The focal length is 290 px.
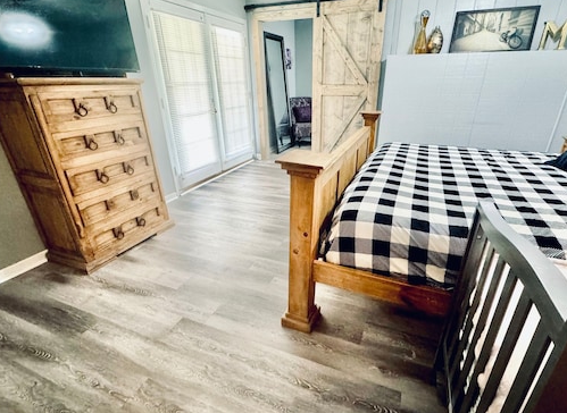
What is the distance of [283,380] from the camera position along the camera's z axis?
1.32 m

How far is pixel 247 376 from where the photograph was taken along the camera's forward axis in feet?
4.42

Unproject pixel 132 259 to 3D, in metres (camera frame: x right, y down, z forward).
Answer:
(-1.16, 0.42, 2.30)

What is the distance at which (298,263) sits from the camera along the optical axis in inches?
57.4

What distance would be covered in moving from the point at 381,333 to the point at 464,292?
64cm

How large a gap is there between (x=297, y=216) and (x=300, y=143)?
5.04 meters

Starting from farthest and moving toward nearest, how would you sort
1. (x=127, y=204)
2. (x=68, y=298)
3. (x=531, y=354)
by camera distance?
(x=127, y=204)
(x=68, y=298)
(x=531, y=354)

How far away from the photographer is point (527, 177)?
1.67 meters

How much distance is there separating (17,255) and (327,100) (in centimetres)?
376

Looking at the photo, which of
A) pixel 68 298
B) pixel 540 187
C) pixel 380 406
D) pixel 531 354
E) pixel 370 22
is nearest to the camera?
pixel 531 354

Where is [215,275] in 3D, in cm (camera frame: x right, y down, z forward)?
(-48, 50, 208)

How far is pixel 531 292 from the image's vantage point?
562 millimetres

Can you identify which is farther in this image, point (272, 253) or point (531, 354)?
point (272, 253)

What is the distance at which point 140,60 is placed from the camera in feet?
9.69

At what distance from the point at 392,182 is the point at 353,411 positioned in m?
1.11

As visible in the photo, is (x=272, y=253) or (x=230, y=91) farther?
(x=230, y=91)

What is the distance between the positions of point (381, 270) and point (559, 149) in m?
2.95

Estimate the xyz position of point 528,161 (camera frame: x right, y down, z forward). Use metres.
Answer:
(1.78, -0.32, 2.01)

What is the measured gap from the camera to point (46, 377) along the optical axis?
139 centimetres

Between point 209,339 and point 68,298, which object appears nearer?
point 209,339

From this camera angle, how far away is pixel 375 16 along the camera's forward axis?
3535 millimetres

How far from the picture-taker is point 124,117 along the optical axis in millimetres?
2269

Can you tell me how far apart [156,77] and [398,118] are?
106 inches
